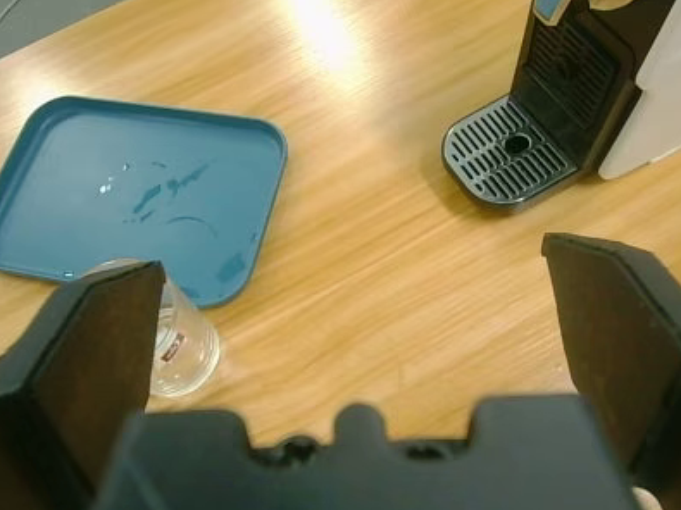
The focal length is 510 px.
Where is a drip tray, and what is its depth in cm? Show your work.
Pixel: (499, 154)
Edges: (463, 117), (540, 197)
Apparent span = √((540 - 463)² + (197 - 117)²) = 111 px
Physical span ≈ 8.6 cm
Depth = focal length · physical span / apparent span = 510 · 8.6 / 111 = 39.5 cm
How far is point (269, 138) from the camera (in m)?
0.428
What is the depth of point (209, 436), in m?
0.056
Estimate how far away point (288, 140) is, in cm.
42.9
